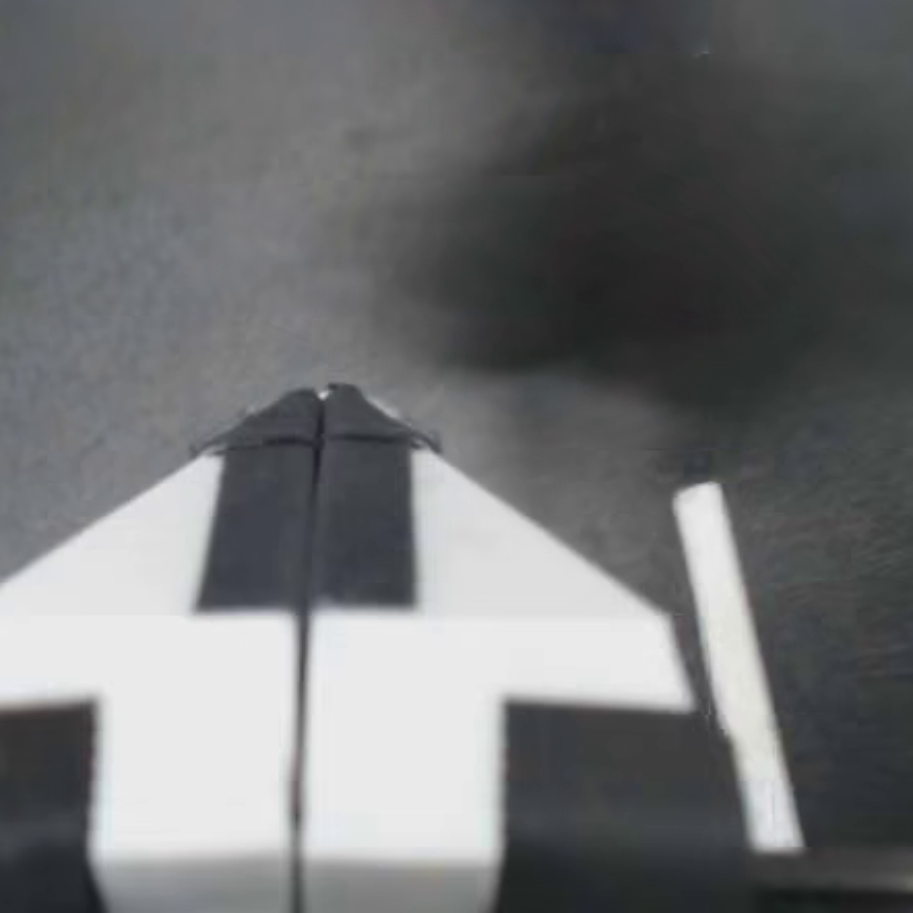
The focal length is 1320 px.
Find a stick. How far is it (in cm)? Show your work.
Position in the image: (732, 653)
Edges: (709, 677), (763, 664)
Apparent span = sqrt((763 - 709)**2 + (677 - 664)**2) = 56 px
Physical span ~ 1.2 cm
Depth = focal length * physical span / apparent span = 1320 * 1.2 / 56 = 28.3 cm
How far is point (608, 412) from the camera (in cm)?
32.2
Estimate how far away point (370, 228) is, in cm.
37.2
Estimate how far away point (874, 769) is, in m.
0.26
